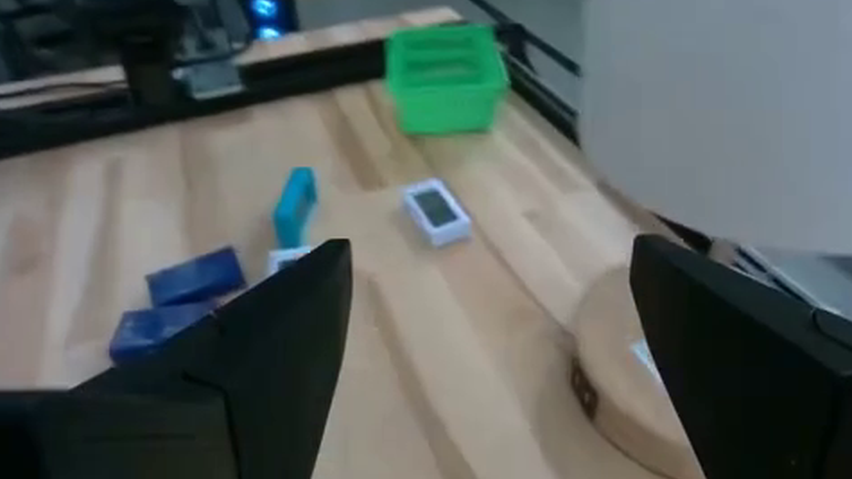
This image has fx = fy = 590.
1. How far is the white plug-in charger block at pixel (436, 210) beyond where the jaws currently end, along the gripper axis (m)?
0.330
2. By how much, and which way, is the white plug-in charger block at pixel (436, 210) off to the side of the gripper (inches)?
0.8 to the left
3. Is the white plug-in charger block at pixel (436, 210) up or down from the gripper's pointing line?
down
